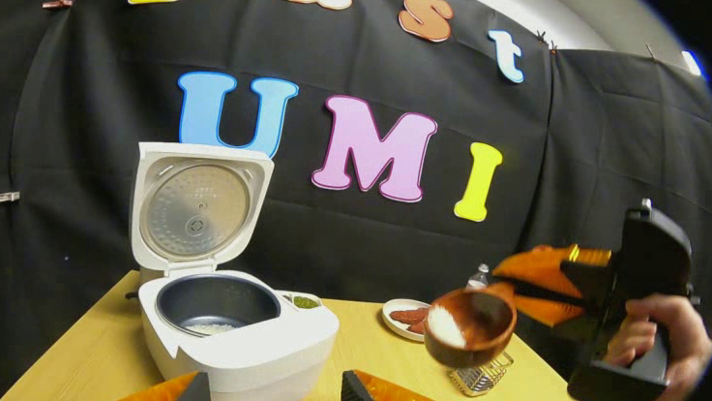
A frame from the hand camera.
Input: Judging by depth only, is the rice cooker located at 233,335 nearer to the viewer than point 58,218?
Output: Yes.
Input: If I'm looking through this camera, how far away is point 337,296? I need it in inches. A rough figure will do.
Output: 37 inches.
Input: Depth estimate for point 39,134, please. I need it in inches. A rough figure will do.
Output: 21 inches.
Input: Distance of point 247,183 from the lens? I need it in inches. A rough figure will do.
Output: 21 inches.
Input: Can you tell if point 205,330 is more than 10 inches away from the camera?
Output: Yes.
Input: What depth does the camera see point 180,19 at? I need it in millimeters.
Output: 670 millimeters.
